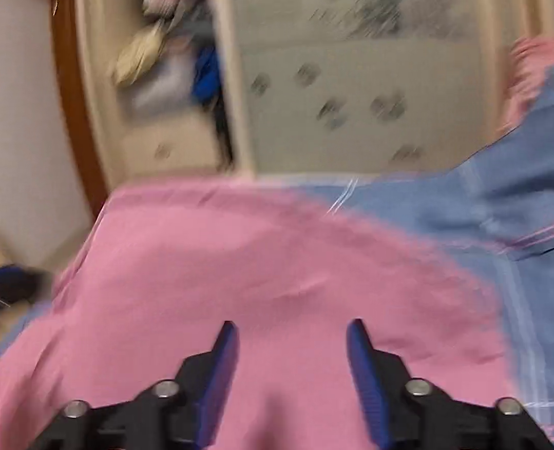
> Find the real distance, not the image one, between the spot at pixel (135, 25) and the spot at pixel (236, 45). Give it in cm. Roughly is fine.
roughly 70 cm
> What's the camera's distance to the spot at pixel (52, 175) in cm? Roughly is fine.
It's about 170 cm away.
> In this picture, how far from the camera is the spot at pixel (236, 45) in cm? Roughly is fine.
Looks like 85 cm.
